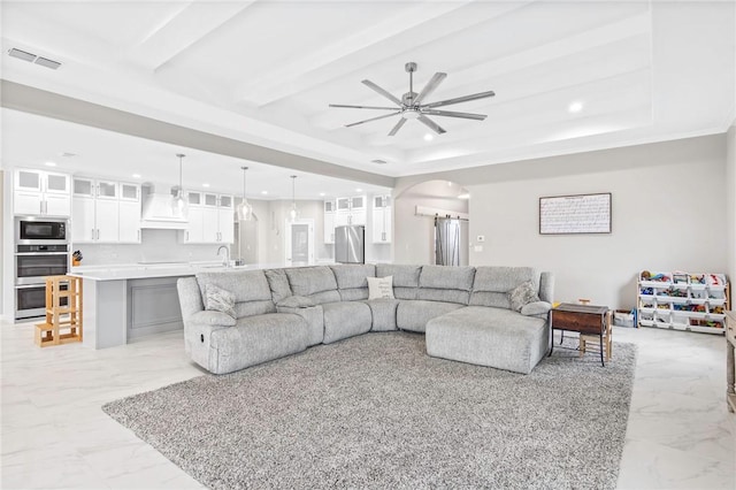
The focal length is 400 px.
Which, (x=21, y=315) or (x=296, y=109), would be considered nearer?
(x=296, y=109)

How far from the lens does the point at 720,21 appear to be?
2.50 m

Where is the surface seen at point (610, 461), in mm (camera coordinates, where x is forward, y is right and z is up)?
(2092, 1279, -1146)

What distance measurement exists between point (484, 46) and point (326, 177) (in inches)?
160

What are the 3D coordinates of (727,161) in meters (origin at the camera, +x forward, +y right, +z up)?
(4.92, 4.46, 1.04)

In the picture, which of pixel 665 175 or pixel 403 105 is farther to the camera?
pixel 665 175

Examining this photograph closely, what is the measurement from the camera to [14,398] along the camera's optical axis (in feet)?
9.78

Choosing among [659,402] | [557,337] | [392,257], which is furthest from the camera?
[392,257]

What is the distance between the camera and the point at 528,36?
124 inches

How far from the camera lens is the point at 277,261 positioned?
34.9ft

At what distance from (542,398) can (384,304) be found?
8.16 ft

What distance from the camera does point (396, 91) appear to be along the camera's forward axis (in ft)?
14.0

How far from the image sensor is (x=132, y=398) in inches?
116

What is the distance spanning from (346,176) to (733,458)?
6.11 metres

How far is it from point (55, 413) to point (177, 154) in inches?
136

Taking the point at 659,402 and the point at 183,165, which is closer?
the point at 659,402

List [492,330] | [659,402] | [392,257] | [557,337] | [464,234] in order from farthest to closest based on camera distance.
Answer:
[464,234] > [392,257] > [557,337] > [492,330] > [659,402]

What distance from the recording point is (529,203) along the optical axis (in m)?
6.52

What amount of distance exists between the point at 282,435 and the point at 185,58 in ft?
10.6

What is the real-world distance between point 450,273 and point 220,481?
12.3ft

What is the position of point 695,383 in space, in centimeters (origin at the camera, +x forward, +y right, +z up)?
(328, 271, -115)

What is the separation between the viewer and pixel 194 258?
352 inches

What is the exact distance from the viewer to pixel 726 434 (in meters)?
2.41
